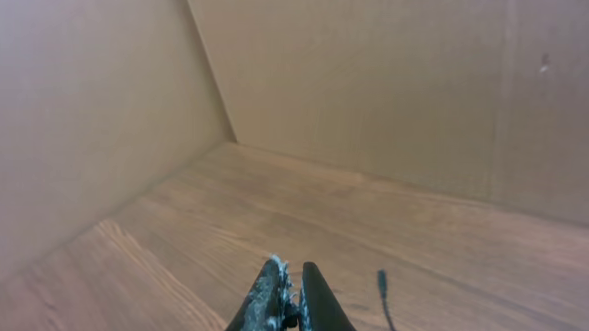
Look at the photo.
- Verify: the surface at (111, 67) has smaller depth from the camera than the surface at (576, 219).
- no
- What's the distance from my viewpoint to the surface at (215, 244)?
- 604 millimetres
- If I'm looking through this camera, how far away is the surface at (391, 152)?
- 592 millimetres
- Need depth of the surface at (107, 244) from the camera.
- 698 millimetres
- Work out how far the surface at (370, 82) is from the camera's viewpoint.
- 543 millimetres
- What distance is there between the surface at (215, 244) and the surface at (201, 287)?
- 94 millimetres
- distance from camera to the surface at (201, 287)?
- 524 millimetres
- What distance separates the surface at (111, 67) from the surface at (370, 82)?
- 573 millimetres
